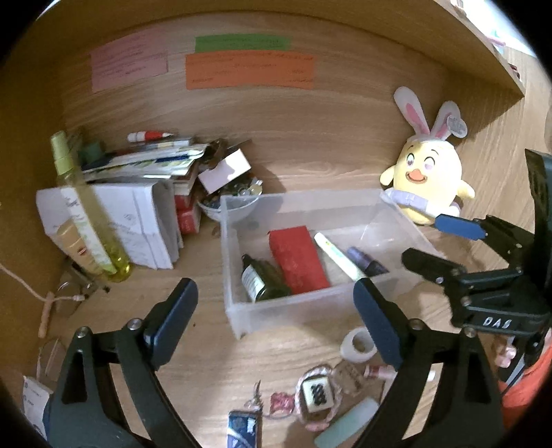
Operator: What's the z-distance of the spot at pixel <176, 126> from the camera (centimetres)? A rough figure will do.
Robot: Approximately 29 cm
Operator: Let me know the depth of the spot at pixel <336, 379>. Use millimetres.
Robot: Approximately 163 mm
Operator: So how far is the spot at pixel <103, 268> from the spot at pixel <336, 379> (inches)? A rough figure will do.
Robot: Approximately 12 in
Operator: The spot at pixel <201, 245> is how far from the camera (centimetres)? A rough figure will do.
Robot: Approximately 30 cm
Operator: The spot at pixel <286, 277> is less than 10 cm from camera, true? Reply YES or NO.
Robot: NO
